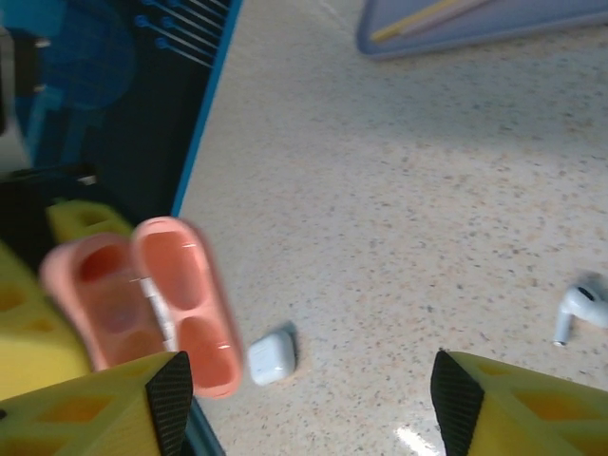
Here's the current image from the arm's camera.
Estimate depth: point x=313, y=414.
31.9 cm
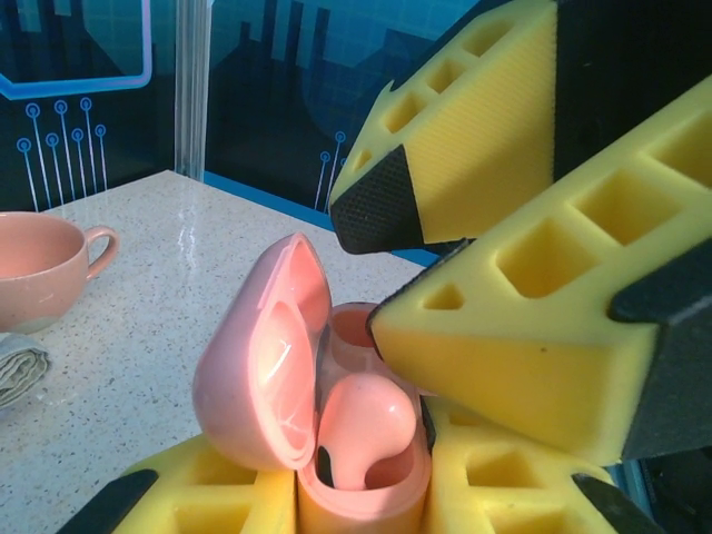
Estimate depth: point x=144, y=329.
42.5 cm
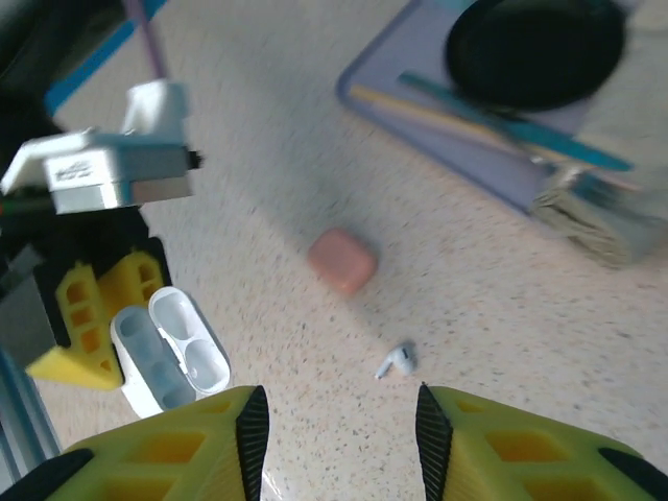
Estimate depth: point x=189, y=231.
43.8 cm
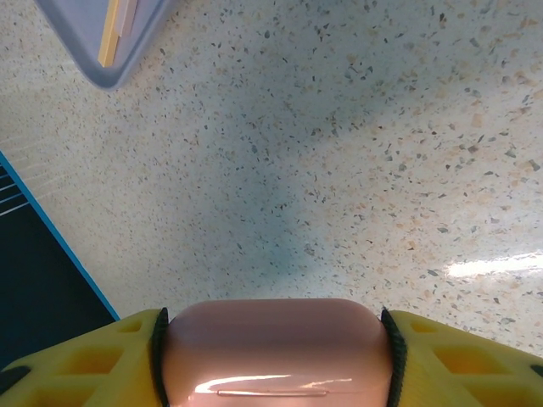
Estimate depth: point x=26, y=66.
31.6 cm
